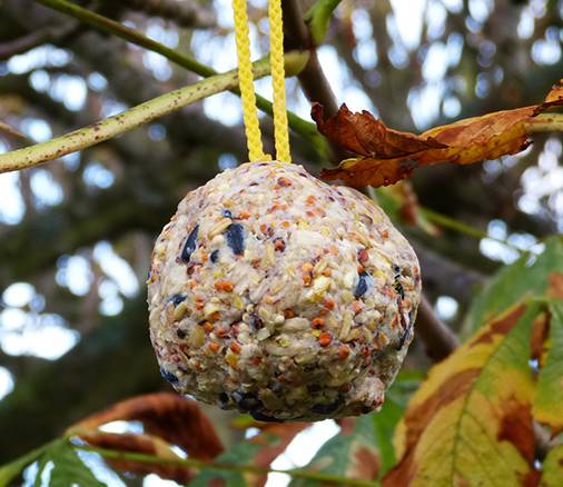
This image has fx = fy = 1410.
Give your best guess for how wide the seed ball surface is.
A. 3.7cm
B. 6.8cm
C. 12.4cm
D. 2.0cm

B. 6.8cm

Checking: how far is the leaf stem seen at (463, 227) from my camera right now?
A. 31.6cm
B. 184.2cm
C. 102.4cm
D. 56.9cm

D. 56.9cm

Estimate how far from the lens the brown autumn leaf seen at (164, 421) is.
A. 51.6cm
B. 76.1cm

A. 51.6cm

